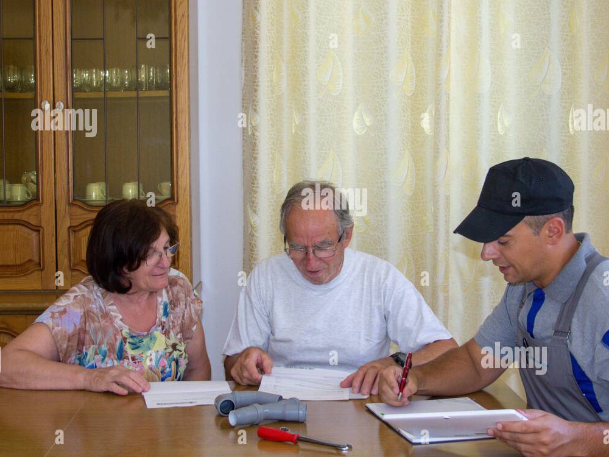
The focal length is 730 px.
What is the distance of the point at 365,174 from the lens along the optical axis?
3082mm

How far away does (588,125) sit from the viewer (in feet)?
9.78

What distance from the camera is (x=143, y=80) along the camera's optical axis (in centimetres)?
300

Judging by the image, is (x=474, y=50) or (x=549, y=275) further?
(x=474, y=50)

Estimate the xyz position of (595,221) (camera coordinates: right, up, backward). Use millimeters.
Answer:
(1222, 29, -3017)

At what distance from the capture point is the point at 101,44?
2981 millimetres

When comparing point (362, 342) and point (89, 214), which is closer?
point (362, 342)

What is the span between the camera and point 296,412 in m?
1.49

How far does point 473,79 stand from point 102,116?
5.02 feet

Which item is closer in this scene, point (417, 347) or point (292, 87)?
point (417, 347)

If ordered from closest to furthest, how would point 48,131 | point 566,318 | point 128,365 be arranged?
1. point 566,318
2. point 128,365
3. point 48,131

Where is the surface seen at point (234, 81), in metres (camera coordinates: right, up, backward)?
(-0.30, 0.64, -3.19)

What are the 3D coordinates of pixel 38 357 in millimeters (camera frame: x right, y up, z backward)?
(-661, -321, -1849)

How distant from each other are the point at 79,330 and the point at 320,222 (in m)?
0.72

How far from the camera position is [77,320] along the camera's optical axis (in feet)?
6.47

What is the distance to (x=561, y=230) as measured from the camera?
1603mm

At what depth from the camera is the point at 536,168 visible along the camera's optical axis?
161 cm

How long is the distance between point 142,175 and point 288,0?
945 mm

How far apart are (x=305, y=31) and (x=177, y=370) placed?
5.25 ft

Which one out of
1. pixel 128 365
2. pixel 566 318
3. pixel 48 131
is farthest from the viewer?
pixel 48 131

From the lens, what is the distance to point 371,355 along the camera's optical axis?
2.19 m

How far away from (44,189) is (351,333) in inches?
58.4

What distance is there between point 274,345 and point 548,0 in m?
1.85
